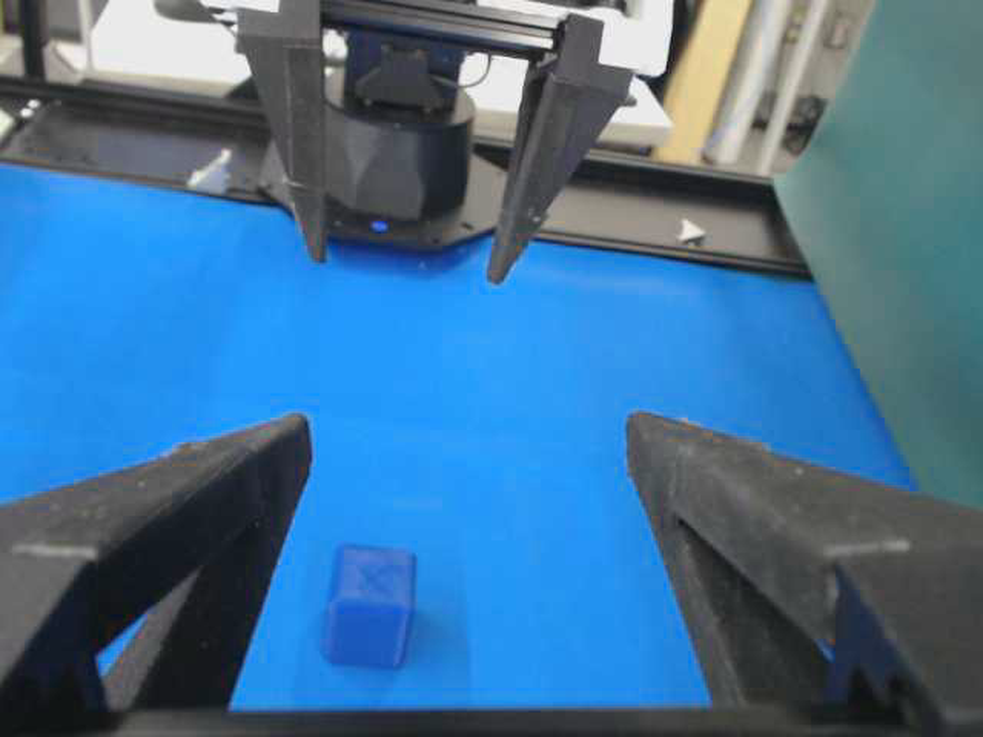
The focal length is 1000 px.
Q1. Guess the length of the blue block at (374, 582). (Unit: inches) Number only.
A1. 2.2

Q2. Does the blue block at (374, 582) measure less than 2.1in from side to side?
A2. yes

